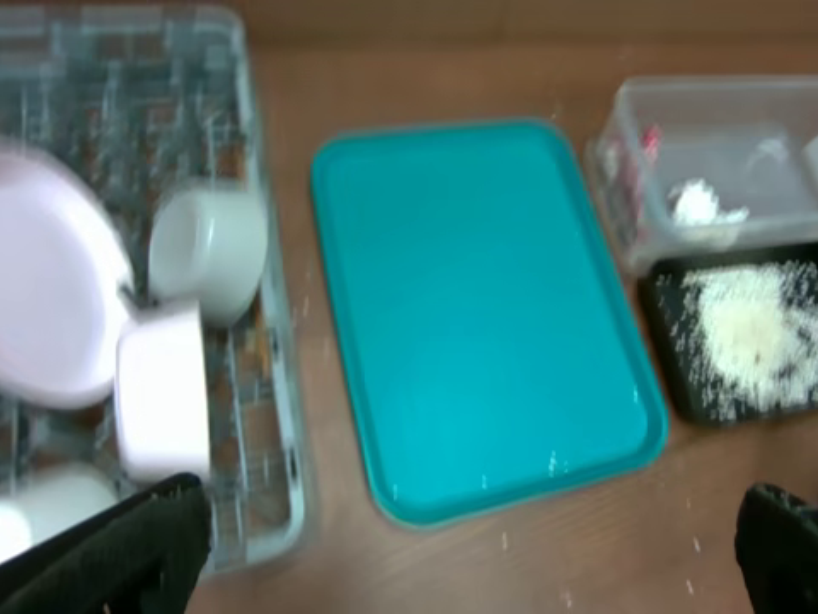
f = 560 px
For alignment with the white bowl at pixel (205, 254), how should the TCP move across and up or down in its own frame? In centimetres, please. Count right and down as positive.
(-20.6, 7.6)
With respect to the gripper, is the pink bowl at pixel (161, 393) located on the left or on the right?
left
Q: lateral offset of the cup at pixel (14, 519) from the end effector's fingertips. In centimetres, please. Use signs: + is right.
-28.2
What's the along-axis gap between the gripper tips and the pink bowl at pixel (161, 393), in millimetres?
209
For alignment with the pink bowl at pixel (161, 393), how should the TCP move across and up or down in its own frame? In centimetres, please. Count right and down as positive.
(-19.3, 12.3)
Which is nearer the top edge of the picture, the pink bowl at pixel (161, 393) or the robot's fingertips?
the pink bowl at pixel (161, 393)
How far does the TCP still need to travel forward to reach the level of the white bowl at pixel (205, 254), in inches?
12.7
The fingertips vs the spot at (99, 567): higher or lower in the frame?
higher
